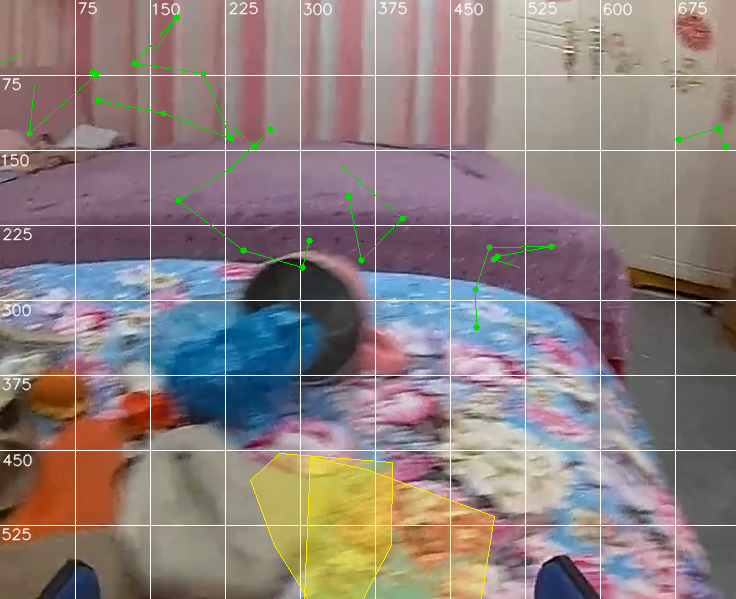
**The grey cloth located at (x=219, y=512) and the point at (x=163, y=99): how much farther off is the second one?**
2.59 m

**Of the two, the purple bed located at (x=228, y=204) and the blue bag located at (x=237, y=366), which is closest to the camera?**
the blue bag

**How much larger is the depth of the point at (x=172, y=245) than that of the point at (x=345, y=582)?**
0.82 m

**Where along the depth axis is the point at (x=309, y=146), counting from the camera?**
2.23 m

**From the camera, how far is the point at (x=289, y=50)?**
2.70 m

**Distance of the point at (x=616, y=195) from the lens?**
2.33 m

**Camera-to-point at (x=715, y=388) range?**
1.50 m

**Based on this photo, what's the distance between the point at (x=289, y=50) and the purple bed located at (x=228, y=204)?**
2.08 m

